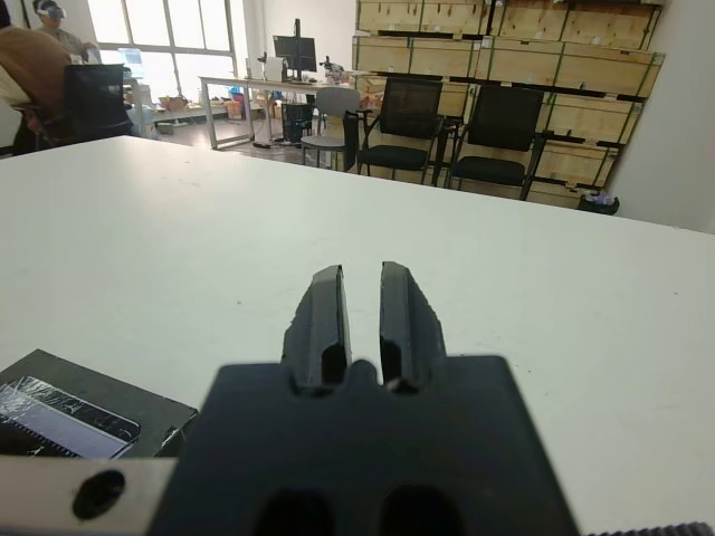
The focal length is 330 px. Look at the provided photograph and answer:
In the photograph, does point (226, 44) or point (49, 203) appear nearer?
point (49, 203)

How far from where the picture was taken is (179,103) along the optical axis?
13.517ft

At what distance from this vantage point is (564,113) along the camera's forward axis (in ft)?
7.519

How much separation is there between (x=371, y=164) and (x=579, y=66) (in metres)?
1.521

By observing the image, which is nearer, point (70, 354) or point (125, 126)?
point (70, 354)

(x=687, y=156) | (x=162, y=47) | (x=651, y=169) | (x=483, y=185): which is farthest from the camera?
(x=162, y=47)

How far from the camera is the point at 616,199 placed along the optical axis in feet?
7.448

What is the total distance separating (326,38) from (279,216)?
4.410 metres

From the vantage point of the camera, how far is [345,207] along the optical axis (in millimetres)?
498

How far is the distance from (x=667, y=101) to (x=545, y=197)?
0.866 meters

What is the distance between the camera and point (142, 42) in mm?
3849

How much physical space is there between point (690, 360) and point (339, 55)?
180.76 inches

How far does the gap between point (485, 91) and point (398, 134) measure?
659 millimetres

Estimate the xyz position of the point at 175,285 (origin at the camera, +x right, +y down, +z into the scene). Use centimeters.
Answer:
(-17.2, -0.1, 29.4)

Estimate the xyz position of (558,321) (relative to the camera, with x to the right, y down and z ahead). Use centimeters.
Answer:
(16.4, 3.0, 28.9)

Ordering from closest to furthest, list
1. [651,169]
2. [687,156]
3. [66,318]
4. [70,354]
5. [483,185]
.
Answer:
[70,354] → [66,318] → [687,156] → [651,169] → [483,185]

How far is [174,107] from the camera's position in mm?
4084

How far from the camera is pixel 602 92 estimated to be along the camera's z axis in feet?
7.176

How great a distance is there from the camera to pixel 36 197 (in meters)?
0.453

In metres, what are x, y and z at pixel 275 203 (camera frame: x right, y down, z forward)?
(-0.139, -0.123, 0.491)

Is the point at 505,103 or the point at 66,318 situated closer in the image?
the point at 66,318

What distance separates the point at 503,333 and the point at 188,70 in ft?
18.276

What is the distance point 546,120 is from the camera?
2343 millimetres
